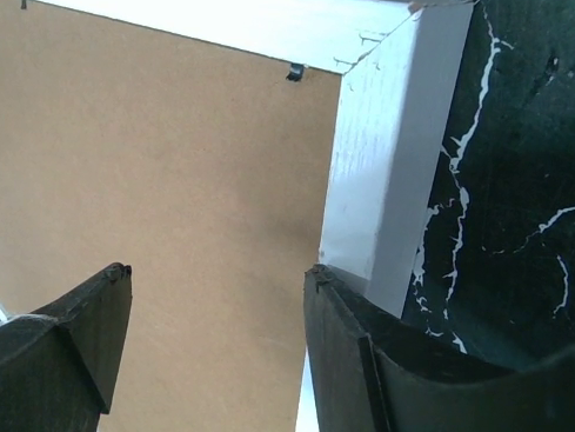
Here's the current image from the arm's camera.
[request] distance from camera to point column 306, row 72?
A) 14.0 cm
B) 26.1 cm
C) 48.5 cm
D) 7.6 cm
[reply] A) 14.0 cm
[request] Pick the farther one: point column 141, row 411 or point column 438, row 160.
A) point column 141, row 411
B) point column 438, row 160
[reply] A) point column 141, row 411
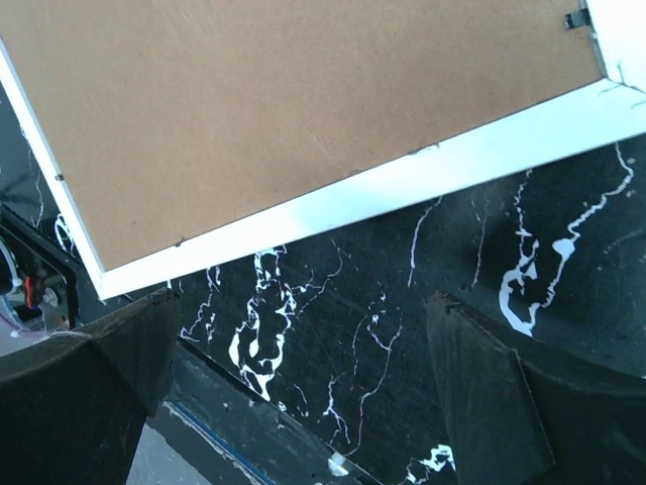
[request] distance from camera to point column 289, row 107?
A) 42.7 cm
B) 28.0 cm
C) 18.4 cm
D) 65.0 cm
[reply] C) 18.4 cm
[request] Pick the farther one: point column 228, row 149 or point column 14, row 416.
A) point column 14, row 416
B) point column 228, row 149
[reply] B) point column 228, row 149
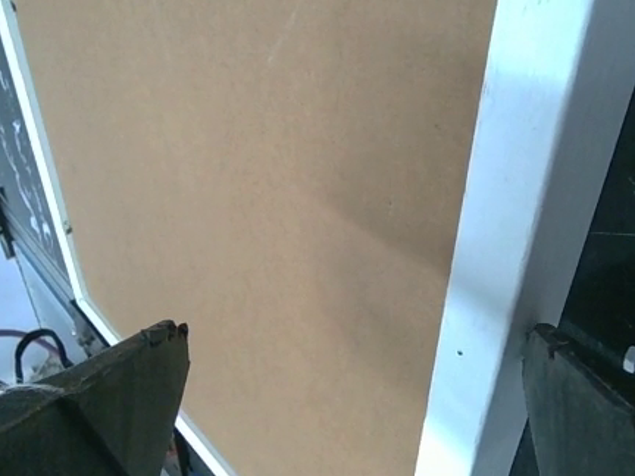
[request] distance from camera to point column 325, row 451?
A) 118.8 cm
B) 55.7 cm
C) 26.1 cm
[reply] C) 26.1 cm
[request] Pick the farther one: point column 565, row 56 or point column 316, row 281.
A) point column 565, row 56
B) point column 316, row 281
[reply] B) point column 316, row 281
